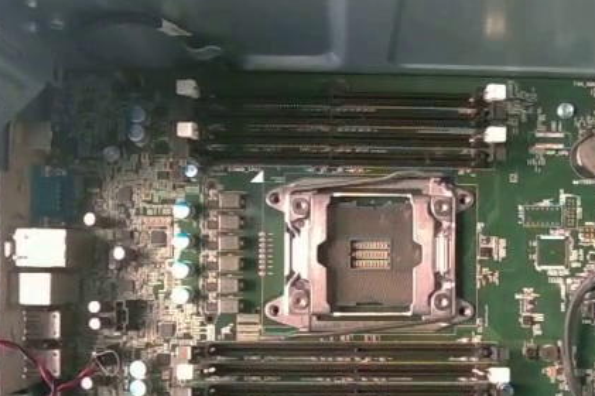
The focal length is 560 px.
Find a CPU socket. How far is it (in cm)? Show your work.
Position in the image: (369, 239)
Opposite edges: (286, 253), (454, 253)
Apparent size = 454 − 286 = 168 px
True size ≈ 8.4 cm
Depth = focal length × true size / apparent size = 560 × 8.4 / 168 = 28.0 cm
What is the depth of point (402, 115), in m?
0.280
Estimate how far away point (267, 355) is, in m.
0.279
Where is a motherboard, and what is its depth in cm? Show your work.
Position in the image: (328, 268)
Opposite edges: (26, 337), (561, 322)
Apparent size = √((561 − 26)² + (337 − 322)²) = 535 px
True size ≈ 26.2 cm
Depth = focal length × true size / apparent size = 560 × 26.2 / 535 = 27.4 cm
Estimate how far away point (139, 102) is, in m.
0.280
